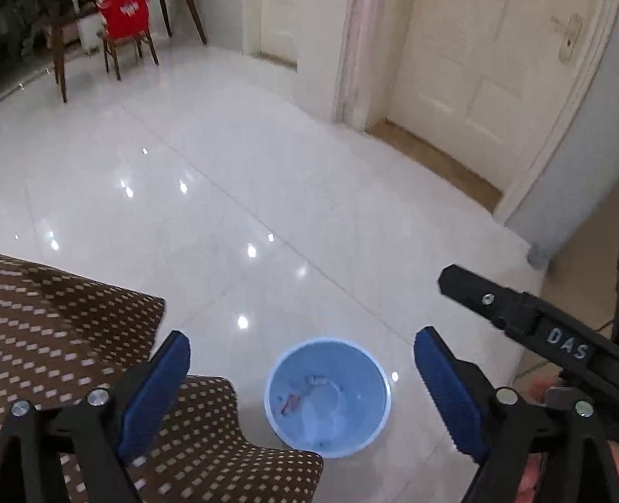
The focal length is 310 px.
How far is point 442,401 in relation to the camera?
8.6cm

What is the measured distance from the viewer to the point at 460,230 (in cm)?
122.1

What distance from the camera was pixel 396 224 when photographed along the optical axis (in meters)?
1.196

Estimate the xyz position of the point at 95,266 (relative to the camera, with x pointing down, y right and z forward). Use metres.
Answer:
(0.057, -0.779, 0.934)

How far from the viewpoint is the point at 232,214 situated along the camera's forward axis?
3.737 ft

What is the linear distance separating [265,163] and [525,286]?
126.9cm

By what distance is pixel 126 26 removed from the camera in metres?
1.647

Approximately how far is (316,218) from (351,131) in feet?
2.315

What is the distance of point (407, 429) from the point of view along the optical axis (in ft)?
2.403

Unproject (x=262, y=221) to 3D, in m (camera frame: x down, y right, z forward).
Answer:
(-0.110, -0.171, 1.131)

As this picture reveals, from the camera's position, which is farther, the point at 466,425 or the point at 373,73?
the point at 373,73

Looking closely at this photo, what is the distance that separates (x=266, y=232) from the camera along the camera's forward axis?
1103 mm

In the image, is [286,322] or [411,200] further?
[411,200]

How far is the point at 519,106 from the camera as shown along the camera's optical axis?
3.731 ft

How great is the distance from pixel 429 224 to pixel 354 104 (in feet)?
2.587

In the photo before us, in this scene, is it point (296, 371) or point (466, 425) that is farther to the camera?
point (296, 371)

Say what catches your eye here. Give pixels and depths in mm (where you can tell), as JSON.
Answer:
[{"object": "white floor", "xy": [222, 195], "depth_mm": 1199}, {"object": "round light-blue plastic bin", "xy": [328, 440]}, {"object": "blue bin", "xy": [326, 397], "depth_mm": 746}, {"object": "red crinkled snack wrapper", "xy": [289, 401], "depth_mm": 701}, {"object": "brown dotted tablecloth", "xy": [47, 315]}]

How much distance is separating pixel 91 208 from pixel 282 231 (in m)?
0.856
